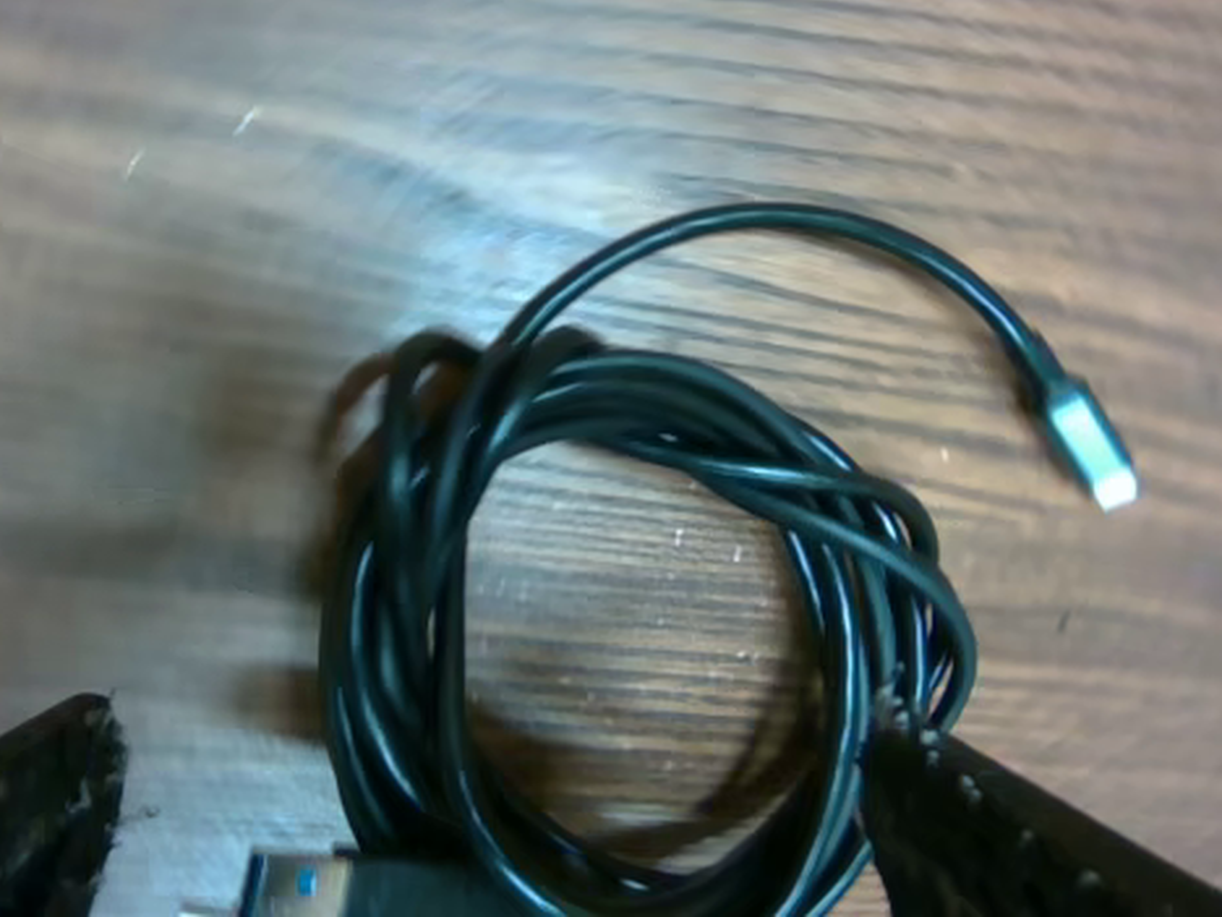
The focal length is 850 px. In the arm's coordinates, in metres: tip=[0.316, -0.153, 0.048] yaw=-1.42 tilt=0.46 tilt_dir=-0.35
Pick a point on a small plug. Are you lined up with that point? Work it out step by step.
Small plug: pixel (1082, 432)
Where the gripper would land: (438, 639)
Gap right in the picture: about 0.132 m
Gap up in the picture: about 0.032 m
Picture right, in the arm's axes = (cos(yaw), sin(yaw)) = (cos(-1.42), sin(-1.42)) = (0.150, -0.989)
Picture up, in the arm's axes = (-sin(yaw), cos(yaw)) = (0.989, 0.150)
Move = gap right * picture right + gap up * picture up = 0.132 * (0.150, -0.989) + 0.032 * (0.989, 0.150) = (0.051, -0.126) m
New position = tip + move = (0.316, -0.153) + (0.051, -0.126) = (0.367, -0.279) m
Length of the move = sqrt(0.051^2 + (-0.126)^2) = 0.136 m
Lined up (within 0.02 m)? 0.136 >= 0.02, so no
